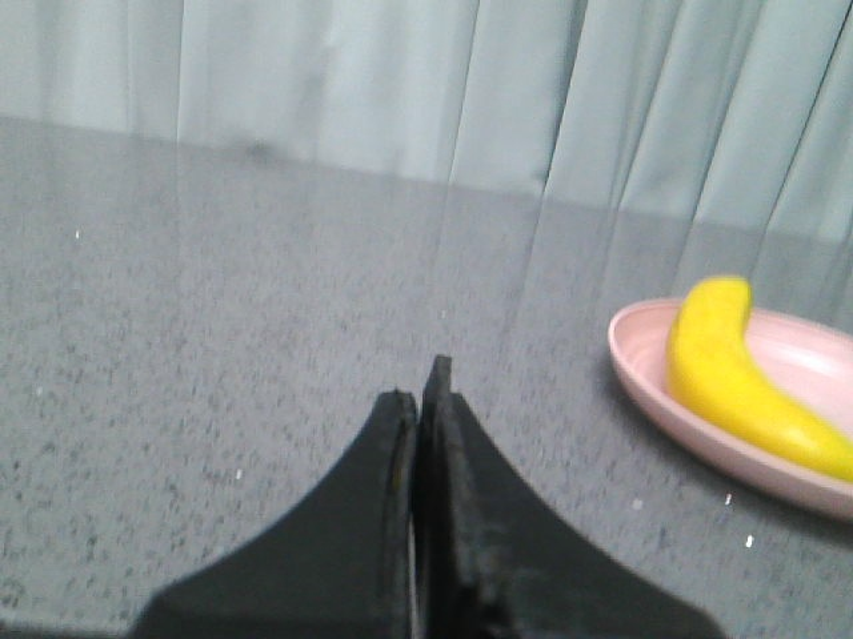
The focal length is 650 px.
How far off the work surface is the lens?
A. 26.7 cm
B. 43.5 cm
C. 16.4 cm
C
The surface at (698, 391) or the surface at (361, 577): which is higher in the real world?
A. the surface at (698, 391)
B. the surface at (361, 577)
B
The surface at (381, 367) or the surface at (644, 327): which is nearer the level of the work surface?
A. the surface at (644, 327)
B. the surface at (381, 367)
B
